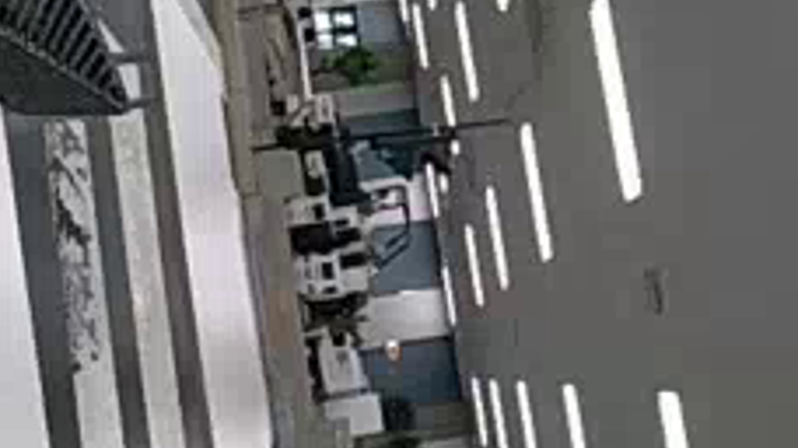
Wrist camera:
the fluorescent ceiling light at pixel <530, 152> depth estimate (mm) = 6930
